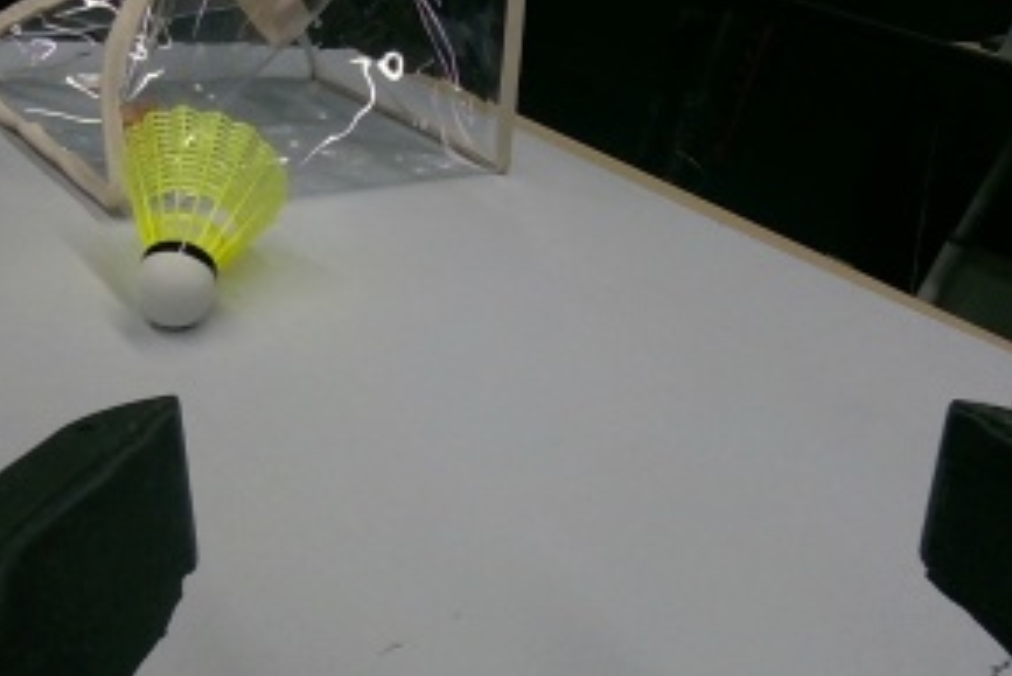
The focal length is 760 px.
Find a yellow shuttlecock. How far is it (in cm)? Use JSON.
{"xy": [208, 176], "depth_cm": 28.8}
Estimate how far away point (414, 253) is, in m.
0.367
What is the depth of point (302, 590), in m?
0.187
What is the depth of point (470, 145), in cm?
49.2
